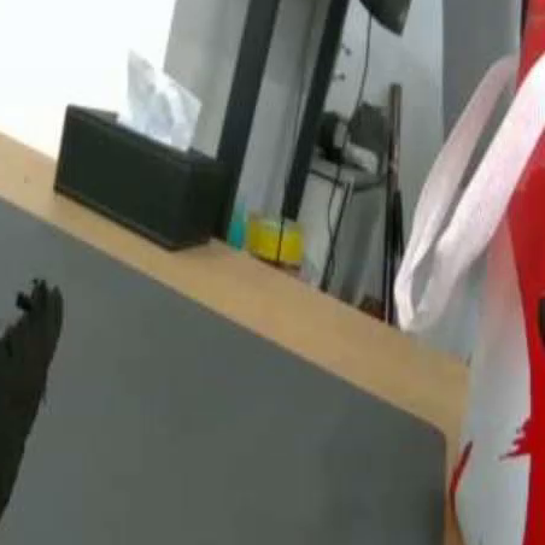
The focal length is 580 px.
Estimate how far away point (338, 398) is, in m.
0.590
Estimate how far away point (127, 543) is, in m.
0.353
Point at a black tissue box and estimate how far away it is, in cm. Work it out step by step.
Location: (157, 189)
Edges: (62, 145), (217, 215)
Apparent size = sqrt((217 - 62)**2 + (215 - 145)**2) = 170 px
True size ~ 25.1 cm
Depth = focal length * true size / apparent size = 580 * 25.1 / 170 = 85.6 cm
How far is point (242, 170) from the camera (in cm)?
111.7
